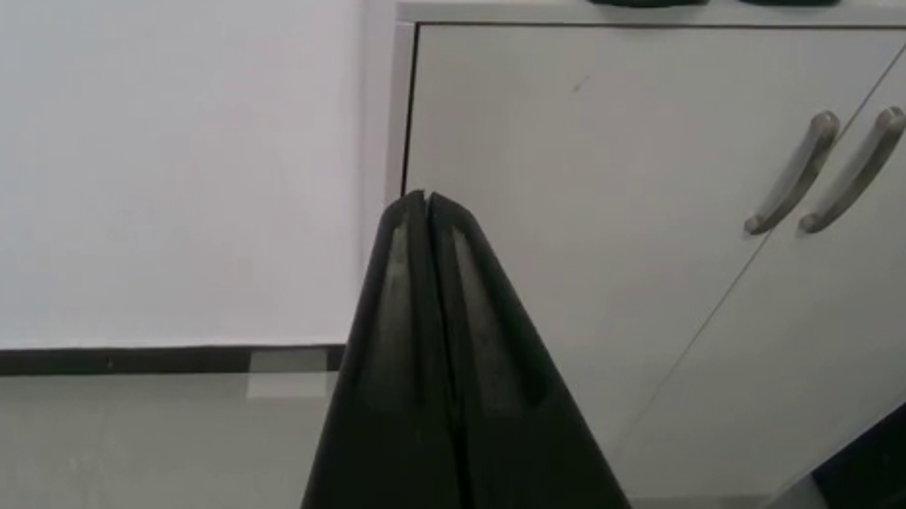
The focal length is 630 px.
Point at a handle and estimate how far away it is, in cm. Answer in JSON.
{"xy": [825, 125], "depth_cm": 31.4}
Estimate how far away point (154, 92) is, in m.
0.586
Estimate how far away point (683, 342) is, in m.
0.469
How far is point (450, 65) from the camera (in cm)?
27.7
